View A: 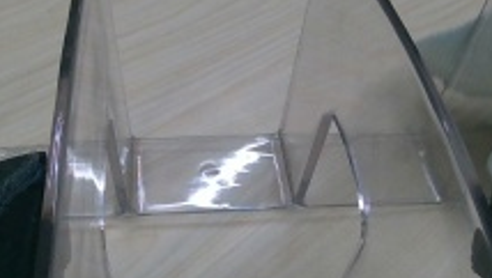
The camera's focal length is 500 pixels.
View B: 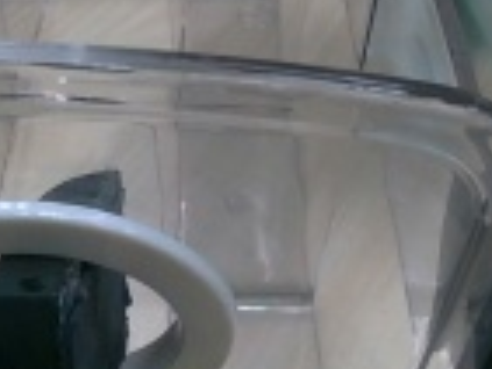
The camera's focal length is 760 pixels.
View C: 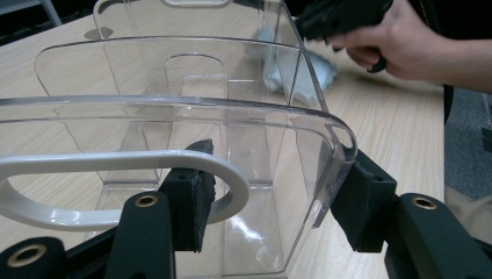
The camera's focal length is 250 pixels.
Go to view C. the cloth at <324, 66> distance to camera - 31.0 cm
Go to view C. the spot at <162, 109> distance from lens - 6.8 cm
